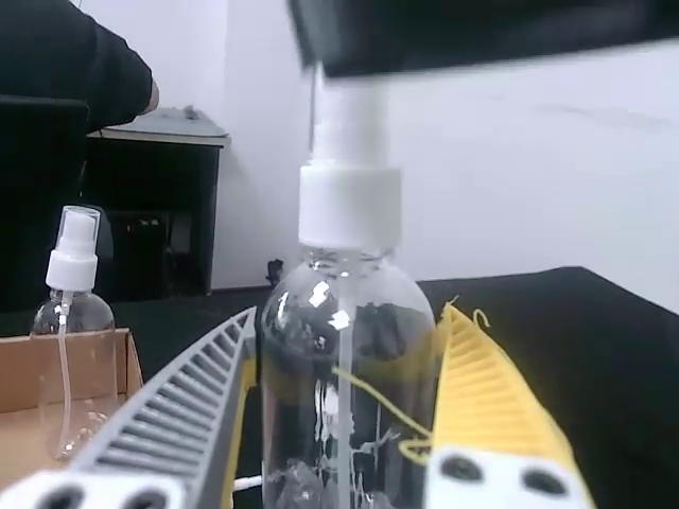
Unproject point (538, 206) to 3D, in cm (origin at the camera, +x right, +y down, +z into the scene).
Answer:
(40.7, -7.9, 93.3)

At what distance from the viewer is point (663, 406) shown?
47.3 centimetres

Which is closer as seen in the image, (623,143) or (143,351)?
(143,351)

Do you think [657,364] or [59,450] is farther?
[657,364]

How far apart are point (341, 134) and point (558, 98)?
0.910 metres

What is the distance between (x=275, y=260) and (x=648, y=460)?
1461 millimetres

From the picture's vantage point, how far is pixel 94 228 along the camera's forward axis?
10.39 inches

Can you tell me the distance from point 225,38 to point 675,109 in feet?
4.047

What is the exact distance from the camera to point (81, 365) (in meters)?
0.270

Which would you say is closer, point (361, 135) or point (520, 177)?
point (361, 135)

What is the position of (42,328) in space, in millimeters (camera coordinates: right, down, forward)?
(-154, 44, 263)

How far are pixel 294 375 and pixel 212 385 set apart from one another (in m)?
0.020

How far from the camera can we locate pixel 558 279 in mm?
808

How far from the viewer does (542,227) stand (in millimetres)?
931

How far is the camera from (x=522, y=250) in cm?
97.2

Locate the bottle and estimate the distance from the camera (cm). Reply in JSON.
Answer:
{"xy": [340, 371], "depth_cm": 10.7}

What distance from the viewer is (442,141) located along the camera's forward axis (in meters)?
1.116

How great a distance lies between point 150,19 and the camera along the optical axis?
57.41 inches
